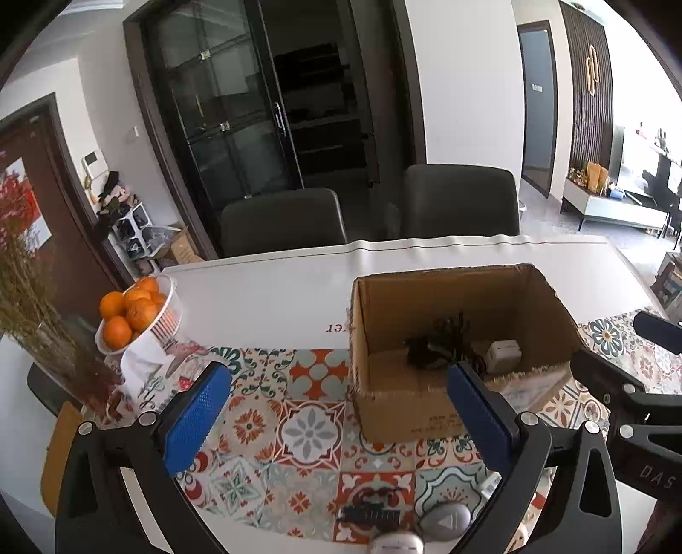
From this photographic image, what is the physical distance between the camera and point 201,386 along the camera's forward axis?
0.09 meters

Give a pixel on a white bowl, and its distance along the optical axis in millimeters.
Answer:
(168, 318), 476 millimeters

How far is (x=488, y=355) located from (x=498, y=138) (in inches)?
53.05

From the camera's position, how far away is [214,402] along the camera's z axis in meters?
0.09

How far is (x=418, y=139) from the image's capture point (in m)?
1.13

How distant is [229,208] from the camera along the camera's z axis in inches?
27.83

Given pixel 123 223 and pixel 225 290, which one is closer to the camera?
pixel 225 290

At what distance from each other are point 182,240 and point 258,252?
4.062ft

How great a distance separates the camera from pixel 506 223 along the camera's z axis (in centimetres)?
67.7

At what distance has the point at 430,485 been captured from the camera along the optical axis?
0.24 m

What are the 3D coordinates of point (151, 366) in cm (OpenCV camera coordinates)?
(-29.8, 12.2, 32.8)

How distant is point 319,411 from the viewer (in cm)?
34.2

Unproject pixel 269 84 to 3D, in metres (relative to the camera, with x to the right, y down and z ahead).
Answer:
(-0.369, -1.104, 1.056)

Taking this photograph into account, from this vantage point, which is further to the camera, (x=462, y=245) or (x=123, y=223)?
(x=123, y=223)

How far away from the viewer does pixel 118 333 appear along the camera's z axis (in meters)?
0.38

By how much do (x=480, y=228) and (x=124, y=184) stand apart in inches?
86.66

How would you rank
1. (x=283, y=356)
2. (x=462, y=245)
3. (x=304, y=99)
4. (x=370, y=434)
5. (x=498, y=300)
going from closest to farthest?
(x=370, y=434) → (x=498, y=300) → (x=283, y=356) → (x=462, y=245) → (x=304, y=99)
